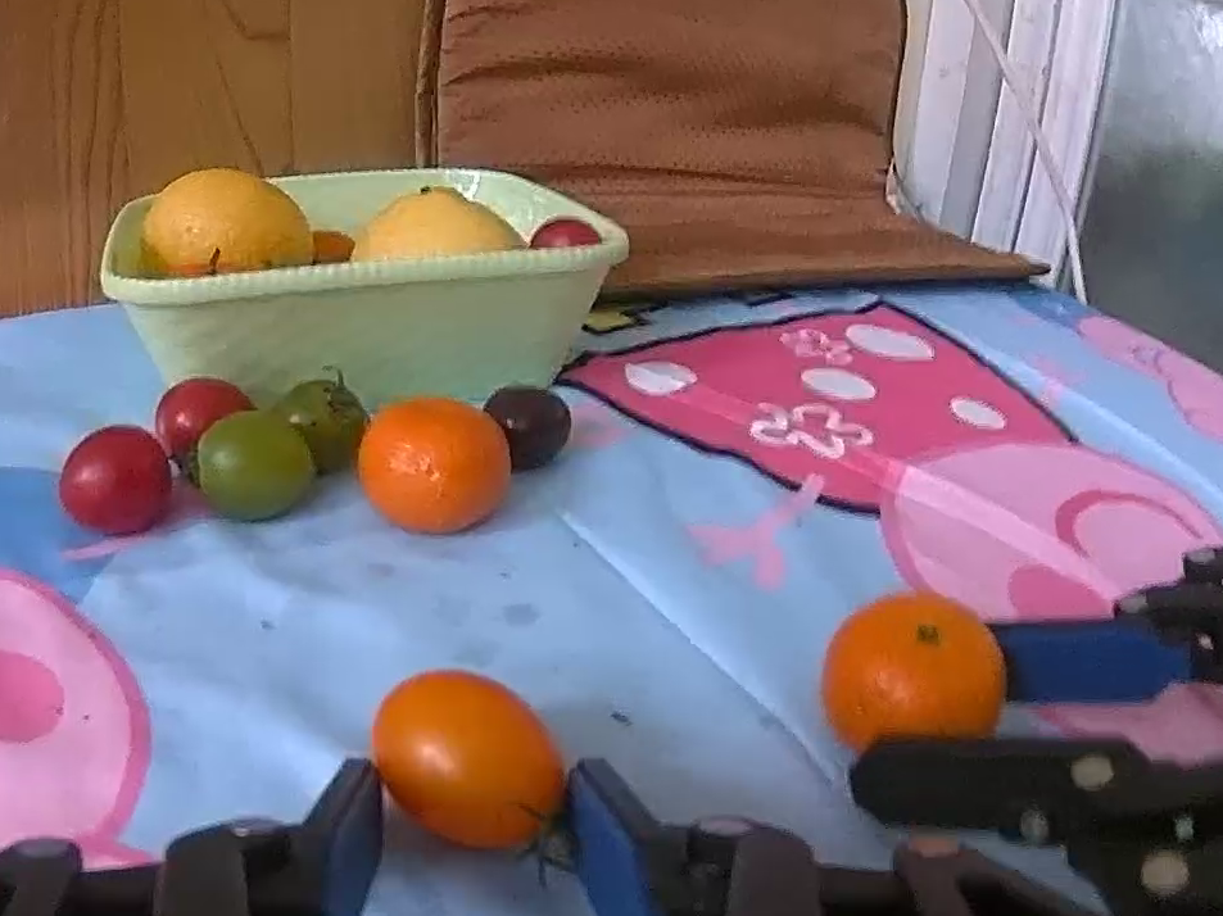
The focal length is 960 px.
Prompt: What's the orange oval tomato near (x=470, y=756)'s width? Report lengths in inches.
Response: 1.3

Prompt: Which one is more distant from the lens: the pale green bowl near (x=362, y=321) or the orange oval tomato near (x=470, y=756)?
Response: pale green bowl

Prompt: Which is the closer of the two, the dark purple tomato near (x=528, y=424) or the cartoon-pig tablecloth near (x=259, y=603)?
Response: cartoon-pig tablecloth

